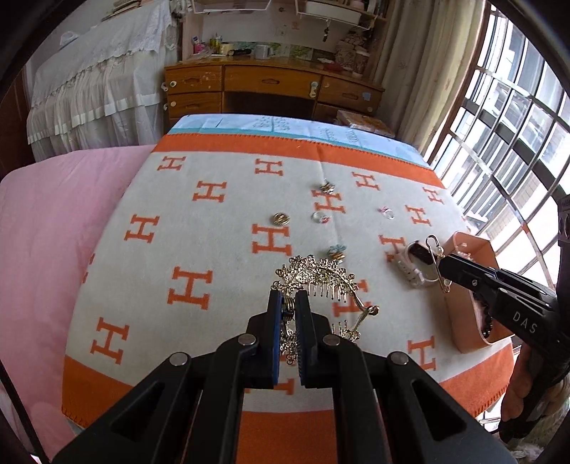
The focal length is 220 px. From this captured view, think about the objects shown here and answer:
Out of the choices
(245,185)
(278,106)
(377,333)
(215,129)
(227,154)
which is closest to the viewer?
(377,333)

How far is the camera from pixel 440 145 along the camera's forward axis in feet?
2.60

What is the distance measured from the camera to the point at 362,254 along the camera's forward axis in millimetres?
267

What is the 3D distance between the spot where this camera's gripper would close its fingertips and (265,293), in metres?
0.10

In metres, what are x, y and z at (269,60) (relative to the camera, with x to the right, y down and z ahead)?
(-0.081, -0.998, 0.898)

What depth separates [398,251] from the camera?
27.9 cm

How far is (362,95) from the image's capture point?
91.3 cm

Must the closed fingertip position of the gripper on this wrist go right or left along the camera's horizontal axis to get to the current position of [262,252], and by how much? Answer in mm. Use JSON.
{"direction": "left", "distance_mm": 25}

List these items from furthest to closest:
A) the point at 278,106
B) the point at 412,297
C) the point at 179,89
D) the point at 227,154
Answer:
the point at 278,106
the point at 179,89
the point at 227,154
the point at 412,297

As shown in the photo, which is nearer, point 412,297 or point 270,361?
point 270,361

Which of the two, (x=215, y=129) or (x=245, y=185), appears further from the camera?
(x=215, y=129)

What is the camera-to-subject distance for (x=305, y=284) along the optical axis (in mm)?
140

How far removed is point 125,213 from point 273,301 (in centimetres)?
28.1

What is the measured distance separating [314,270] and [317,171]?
0.26 m

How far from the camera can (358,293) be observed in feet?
0.77

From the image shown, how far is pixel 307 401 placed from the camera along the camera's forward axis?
0.527 feet

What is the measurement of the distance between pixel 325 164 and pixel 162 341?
37.1cm

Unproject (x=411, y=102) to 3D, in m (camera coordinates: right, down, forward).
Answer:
(0.570, -0.621, 0.708)

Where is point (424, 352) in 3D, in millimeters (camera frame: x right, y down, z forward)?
(165, 130, 195)

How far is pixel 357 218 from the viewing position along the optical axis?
1.001 ft

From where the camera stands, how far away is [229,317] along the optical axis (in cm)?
20.1

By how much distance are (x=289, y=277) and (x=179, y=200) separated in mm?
225

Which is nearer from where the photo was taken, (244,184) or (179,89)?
(244,184)

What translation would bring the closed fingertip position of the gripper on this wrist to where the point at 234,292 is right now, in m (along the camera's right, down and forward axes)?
(-0.050, 0.016, 0.087)

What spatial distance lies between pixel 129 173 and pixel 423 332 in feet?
2.42

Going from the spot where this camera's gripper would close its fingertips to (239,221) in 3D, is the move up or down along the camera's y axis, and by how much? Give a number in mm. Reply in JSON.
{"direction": "up", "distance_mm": 61}

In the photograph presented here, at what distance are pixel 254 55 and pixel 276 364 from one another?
134.6cm
